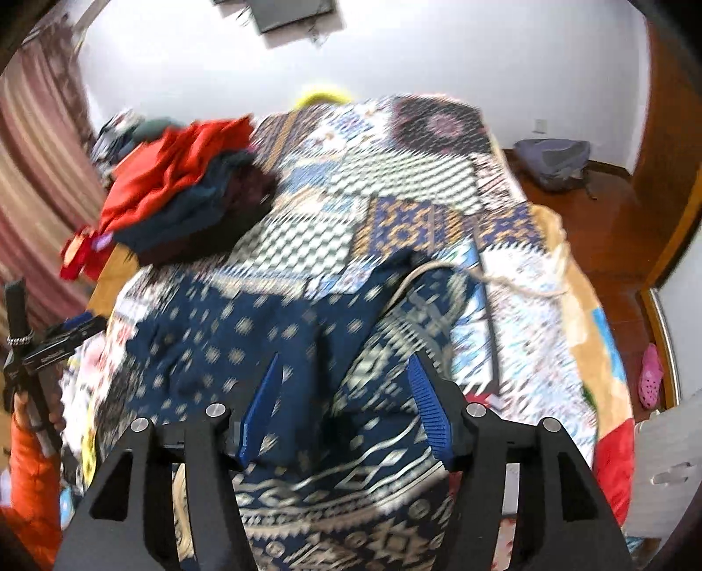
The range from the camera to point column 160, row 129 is 115 cm.
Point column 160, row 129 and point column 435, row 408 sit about 187 cm from each other.
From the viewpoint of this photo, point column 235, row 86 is 113 cm away.
